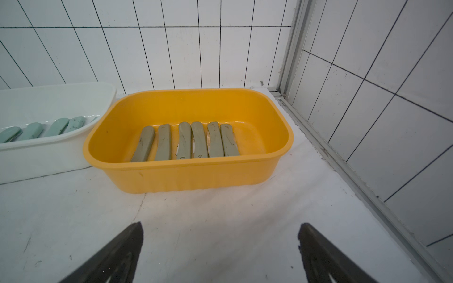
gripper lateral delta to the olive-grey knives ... 60 mm left
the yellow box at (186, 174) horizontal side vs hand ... left
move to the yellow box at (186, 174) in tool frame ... 39 mm left / 21 mm down / 79 mm forward
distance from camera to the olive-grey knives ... 256 mm
